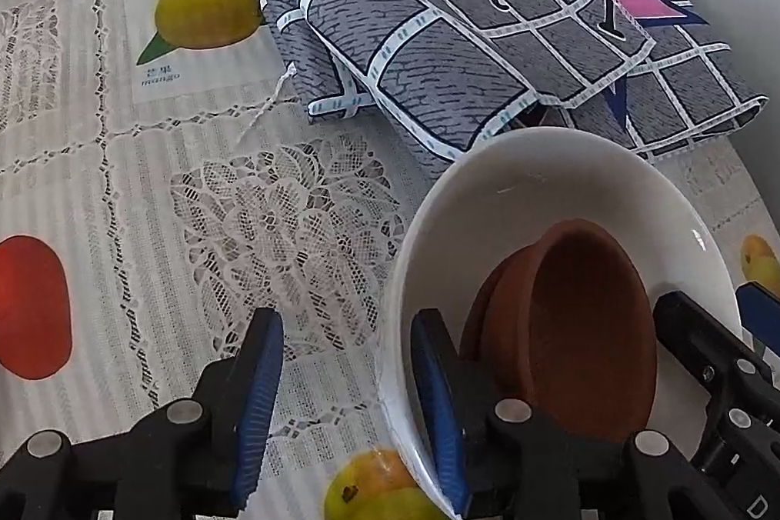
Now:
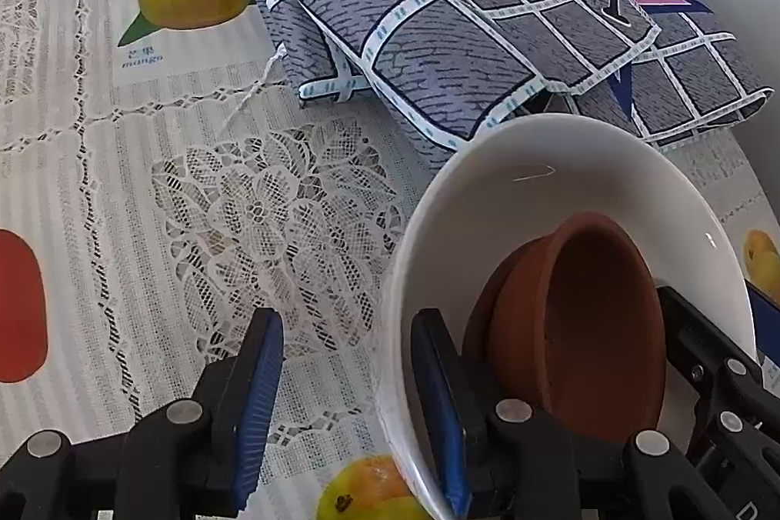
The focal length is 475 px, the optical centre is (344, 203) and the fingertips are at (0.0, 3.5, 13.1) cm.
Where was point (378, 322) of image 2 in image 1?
[382, 323]
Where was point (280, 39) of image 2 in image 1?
[290, 59]
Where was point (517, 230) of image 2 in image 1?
[512, 237]
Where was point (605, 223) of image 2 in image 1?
[594, 229]
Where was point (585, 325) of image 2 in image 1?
[578, 328]
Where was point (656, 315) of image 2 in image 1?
[647, 318]
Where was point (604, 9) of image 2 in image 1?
[599, 24]
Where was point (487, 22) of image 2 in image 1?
[484, 41]
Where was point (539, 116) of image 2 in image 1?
[531, 129]
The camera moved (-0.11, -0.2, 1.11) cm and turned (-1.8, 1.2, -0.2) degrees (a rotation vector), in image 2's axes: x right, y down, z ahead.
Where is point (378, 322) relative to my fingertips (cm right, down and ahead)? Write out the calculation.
Match in image 1: (382, 323)
Lens distortion: small
With the camera's turn undone = (382, 323) rotated by (1.8, -1.2, 0.2) degrees = (371, 307)
Parallax in y = 307 - 322 = -15 px
Pixels from centre = 307 - 203 = 104 px
Depth = (focal length * move down - pixels from centre * move ahead) / parallax = (475 * (-0.2) - 104 * 1.11) / (-15) = (-95 - 115.44) / (-15) = -210.44 / (-15) = 14.0 cm
Right of the camera = (x - centre x) * depth / focal length = (378 - 344) * 14.0 / 475 = 1.0 cm
Down from the camera = (y - centre y) * depth / focal length = (322 - 203) * 14.0 / 475 = 3.5 cm
Offset = (right, down, depth) - fingertips = (1.0, 3.5, 14.0) - (0.0, 3.5, 13.1) = (1.0, 0.0, 0.9) cm
If I closed now, would that point be between the fingertips? maybe
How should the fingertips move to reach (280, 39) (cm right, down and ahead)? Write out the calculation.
Match in image 1: (290, 59)
Lens distortion: small
With the camera's turn undone = (290, 59) rotated by (1.8, -1.2, 0.2) degrees = (280, 42)
Parallax in y = 42 - 39 = 3 px, too small to triangulate
Depth by eye: about 17.6 cm
Right of the camera: about -2.5 cm
Down from the camera: about -6.4 cm
Offset = (right, down, depth) - fingertips = (-2.5, -6.4, 17.6) - (0.0, 3.5, 13.1) = (-2.5, -9.9, 4.5) cm
If I closed now, would that point be between the fingertips? no
